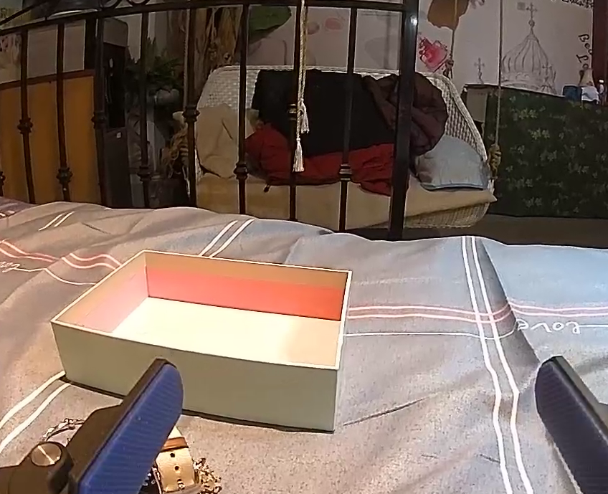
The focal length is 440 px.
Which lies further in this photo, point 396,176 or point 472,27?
point 472,27

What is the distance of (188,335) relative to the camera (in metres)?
0.361

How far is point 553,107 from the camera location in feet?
6.987

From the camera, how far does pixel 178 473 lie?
167 mm

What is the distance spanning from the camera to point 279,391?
0.251 metres

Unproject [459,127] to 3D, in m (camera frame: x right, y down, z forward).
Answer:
(0.651, -0.510, 1.743)

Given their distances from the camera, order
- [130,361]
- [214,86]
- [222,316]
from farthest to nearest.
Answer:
1. [214,86]
2. [222,316]
3. [130,361]

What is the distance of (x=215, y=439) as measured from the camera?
24.4cm

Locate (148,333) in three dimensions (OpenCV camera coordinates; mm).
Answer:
(-135, 73, 358)

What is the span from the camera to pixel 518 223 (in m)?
2.195

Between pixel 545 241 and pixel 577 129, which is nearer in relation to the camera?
pixel 545 241

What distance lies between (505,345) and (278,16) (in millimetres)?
2476

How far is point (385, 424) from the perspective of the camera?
9.99 inches

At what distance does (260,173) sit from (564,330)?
1.290 m

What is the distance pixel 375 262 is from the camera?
500mm

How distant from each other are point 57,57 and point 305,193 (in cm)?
86.9

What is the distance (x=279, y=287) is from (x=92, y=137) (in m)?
0.778
